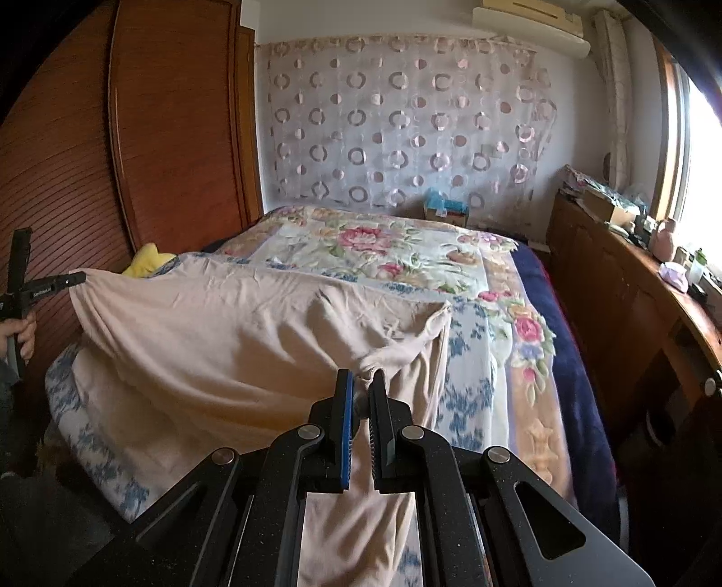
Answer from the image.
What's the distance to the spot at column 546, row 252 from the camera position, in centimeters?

About 172.2cm.

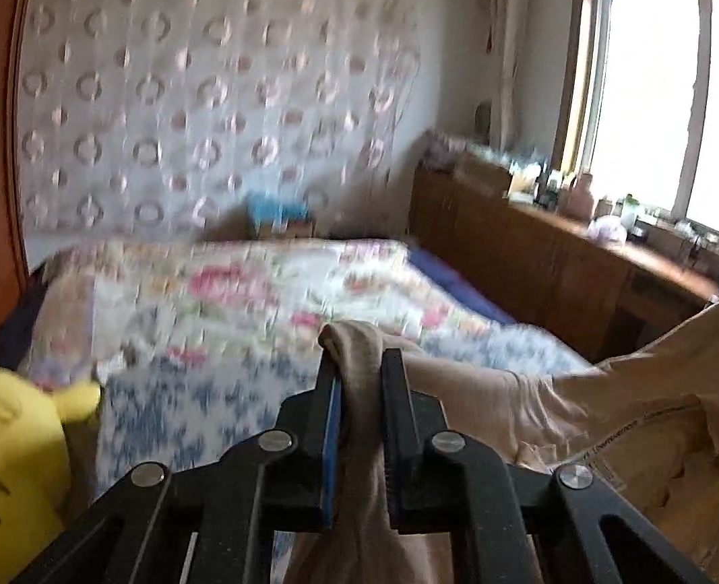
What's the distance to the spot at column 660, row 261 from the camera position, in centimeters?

About 133.1cm.

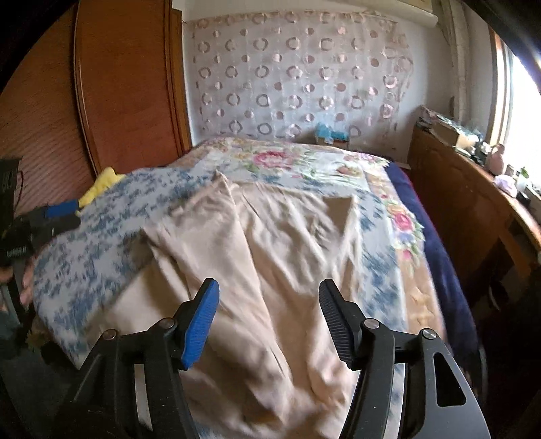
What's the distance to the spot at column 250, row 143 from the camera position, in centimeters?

About 141.8cm.

